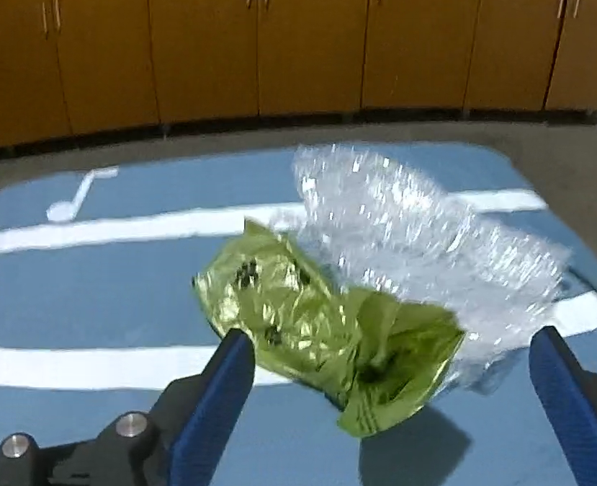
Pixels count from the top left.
crumpled green plastic bag position in the image: (x=332, y=330)
distance from camera to the spot at pixel (x=72, y=0): 120.6 centimeters
nearer the camera, the spot at pixel (x=586, y=29) or the spot at pixel (x=331, y=306): the spot at pixel (x=331, y=306)
